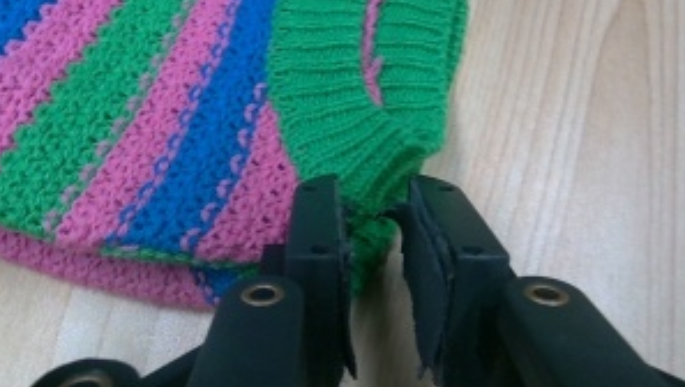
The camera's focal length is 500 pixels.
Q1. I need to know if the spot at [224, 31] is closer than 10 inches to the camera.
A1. Yes.

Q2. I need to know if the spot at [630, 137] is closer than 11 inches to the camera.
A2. Yes.

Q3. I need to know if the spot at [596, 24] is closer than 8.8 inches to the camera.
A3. Yes.

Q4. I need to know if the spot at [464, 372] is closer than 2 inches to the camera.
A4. No.

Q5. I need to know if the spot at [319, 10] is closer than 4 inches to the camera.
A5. No.

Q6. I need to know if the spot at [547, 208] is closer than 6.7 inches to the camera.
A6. Yes.

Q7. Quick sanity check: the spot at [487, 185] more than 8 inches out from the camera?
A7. No.

